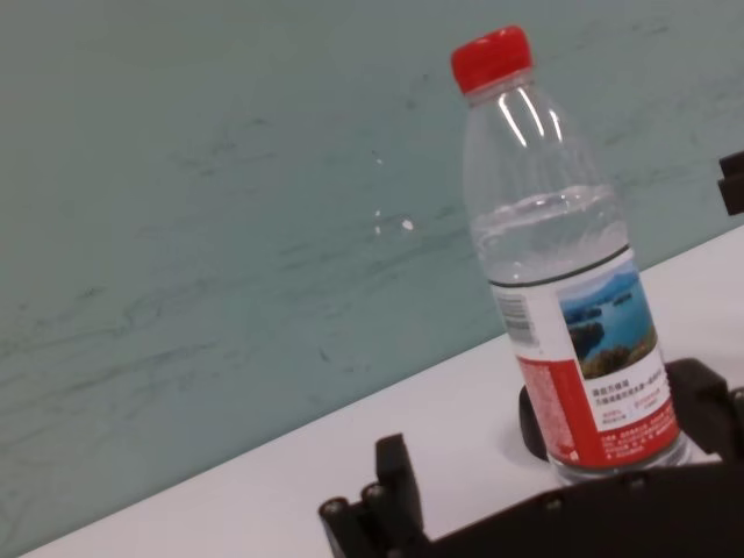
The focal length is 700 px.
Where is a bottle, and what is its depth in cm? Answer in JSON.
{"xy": [549, 233], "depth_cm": 28.6}
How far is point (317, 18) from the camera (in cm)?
54.4
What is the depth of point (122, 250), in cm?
52.1
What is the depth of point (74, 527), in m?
0.54
